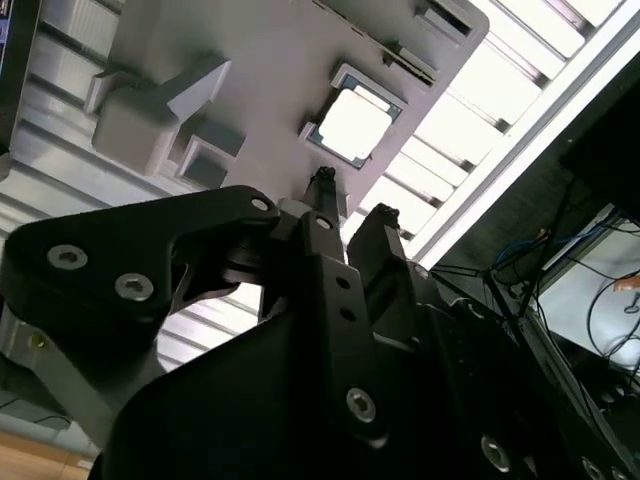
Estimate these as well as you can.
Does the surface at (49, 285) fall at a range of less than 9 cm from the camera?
yes

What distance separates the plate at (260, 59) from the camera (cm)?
27.8 cm

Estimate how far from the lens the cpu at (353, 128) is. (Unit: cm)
28.8 cm

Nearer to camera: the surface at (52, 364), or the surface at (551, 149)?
the surface at (52, 364)

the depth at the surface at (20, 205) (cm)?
35.2 cm

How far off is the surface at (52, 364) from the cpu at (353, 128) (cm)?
25.4 cm

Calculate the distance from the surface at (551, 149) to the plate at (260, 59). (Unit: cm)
117.8 cm

